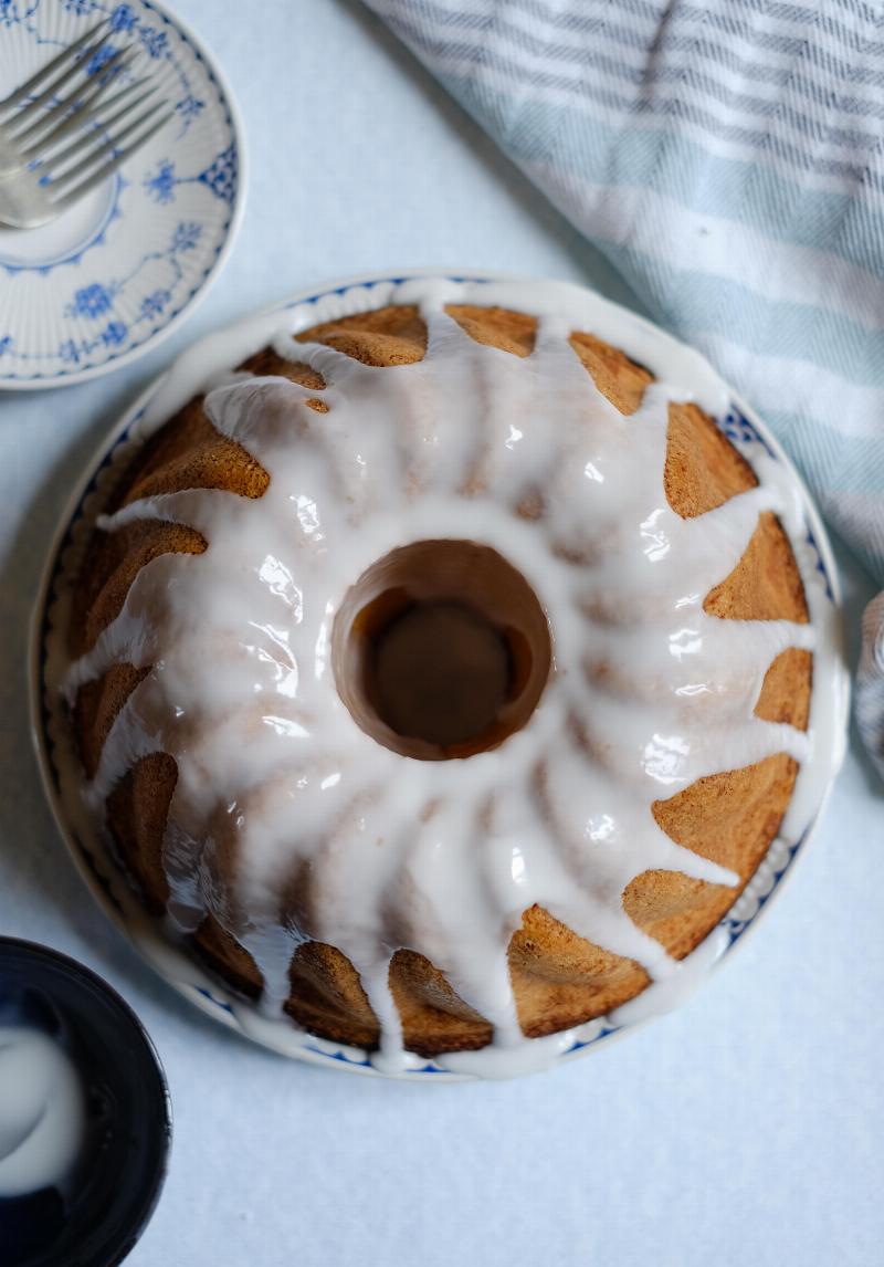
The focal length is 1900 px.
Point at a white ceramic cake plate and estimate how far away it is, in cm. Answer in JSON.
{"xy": [69, 764], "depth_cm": 64.4}
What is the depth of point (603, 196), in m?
0.679
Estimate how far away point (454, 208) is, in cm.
70.4
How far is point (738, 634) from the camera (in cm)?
58.4
